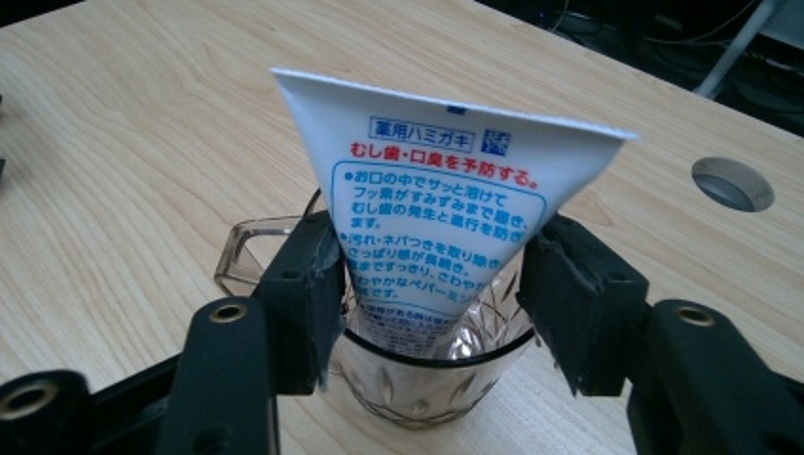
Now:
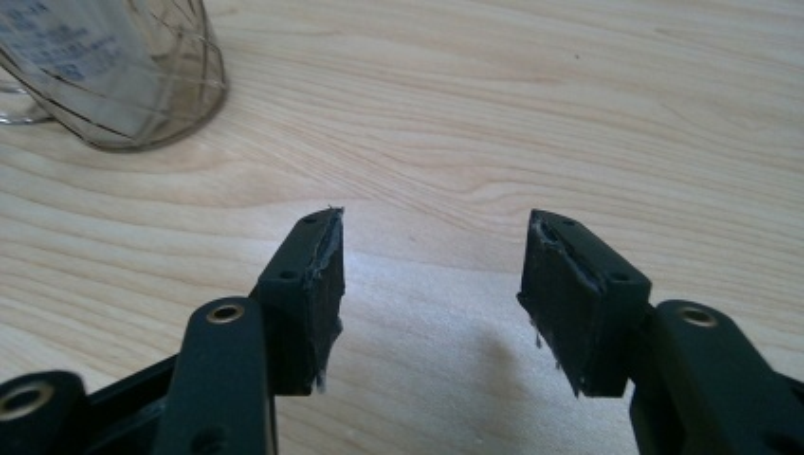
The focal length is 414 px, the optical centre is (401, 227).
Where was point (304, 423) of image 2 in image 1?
out of view
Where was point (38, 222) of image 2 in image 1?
out of view
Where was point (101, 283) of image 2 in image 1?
out of view
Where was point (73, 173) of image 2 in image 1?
[345, 432]
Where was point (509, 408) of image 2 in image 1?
out of view
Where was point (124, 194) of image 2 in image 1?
out of view
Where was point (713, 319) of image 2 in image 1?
on the gripper
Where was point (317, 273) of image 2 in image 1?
on the gripper
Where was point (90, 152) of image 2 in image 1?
[359, 407]
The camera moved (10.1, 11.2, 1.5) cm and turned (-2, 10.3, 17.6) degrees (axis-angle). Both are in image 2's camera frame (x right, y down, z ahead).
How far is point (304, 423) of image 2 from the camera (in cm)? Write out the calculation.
In image 1: out of view, so can't triangulate
Estimated depth ≈ 10.9 cm
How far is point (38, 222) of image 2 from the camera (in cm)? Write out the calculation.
In image 1: out of view, so can't triangulate
Estimated depth ≈ 14.8 cm
